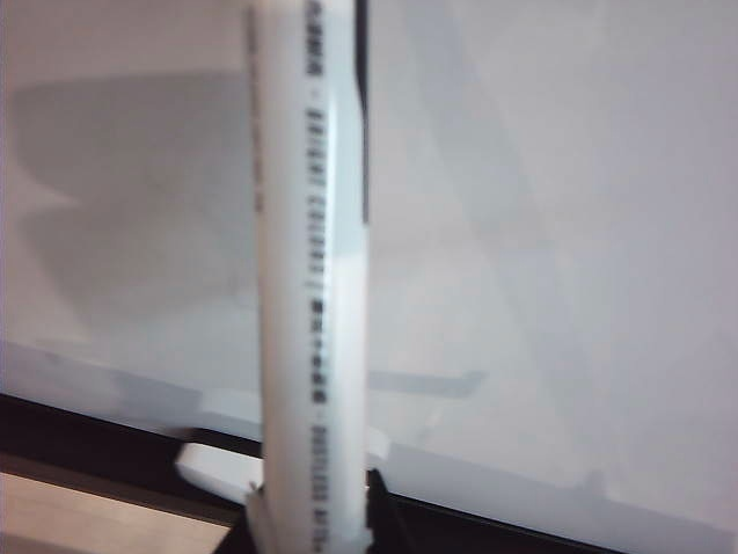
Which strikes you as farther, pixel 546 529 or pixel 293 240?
pixel 546 529

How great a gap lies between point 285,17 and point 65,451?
1.246 ft

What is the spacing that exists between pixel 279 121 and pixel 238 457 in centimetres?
29.3

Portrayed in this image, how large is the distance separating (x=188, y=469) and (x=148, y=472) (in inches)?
2.45

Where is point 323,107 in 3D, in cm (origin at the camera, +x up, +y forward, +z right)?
(2.4, 7.5, -0.6)

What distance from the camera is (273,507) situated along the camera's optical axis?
83 millimetres

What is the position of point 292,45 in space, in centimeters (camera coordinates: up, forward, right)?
(3.2, 7.3, -1.0)

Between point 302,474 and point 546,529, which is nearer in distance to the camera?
point 302,474

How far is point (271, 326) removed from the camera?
7.8cm

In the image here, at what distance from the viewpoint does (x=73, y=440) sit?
36.3 centimetres

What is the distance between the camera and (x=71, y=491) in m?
0.36

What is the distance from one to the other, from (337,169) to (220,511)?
1.117ft

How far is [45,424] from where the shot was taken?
1.192 ft

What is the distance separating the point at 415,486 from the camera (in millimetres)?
369

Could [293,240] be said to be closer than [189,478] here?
Yes

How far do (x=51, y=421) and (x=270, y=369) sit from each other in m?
0.36

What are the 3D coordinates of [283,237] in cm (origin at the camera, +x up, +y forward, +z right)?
(0.6, 7.6, -1.2)

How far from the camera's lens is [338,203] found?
0.08 m

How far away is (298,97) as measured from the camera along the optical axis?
0.07m

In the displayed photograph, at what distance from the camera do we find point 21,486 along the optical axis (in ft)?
1.17
